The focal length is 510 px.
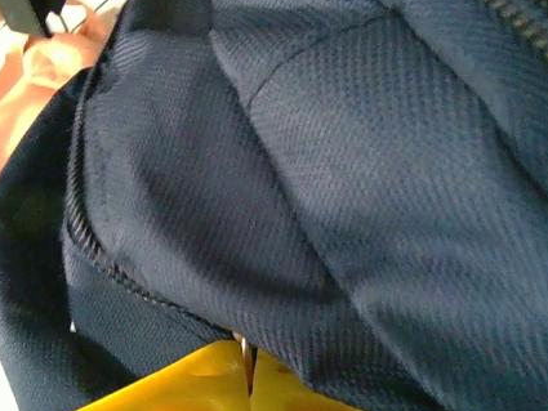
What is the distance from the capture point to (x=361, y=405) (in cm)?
6.5

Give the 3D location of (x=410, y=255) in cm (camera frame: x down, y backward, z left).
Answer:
(0.6, -6.2, -1.6)

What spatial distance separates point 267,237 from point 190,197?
0.043ft

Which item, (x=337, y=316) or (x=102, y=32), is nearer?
(x=337, y=316)

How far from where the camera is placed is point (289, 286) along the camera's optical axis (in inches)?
2.74

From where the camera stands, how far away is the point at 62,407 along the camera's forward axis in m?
0.098

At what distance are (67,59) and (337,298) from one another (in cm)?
39.7

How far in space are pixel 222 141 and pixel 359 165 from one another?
0.88 inches

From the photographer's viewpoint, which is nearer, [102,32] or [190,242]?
[190,242]

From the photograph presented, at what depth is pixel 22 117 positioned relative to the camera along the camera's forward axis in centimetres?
40.1

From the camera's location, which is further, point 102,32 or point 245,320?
point 102,32

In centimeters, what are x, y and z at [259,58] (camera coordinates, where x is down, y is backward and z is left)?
(-2.0, -7.0, 0.2)

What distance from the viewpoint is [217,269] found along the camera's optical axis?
0.071m

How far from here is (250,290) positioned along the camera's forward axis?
7.0cm

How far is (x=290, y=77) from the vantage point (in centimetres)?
6.7

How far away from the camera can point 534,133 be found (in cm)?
5.4

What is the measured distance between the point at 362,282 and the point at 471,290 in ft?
0.043

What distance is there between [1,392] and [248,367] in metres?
0.318

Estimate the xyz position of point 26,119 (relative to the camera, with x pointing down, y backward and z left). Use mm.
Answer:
(-71, -400, 203)

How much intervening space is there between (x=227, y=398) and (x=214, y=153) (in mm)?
35

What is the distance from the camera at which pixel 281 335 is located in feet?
0.224
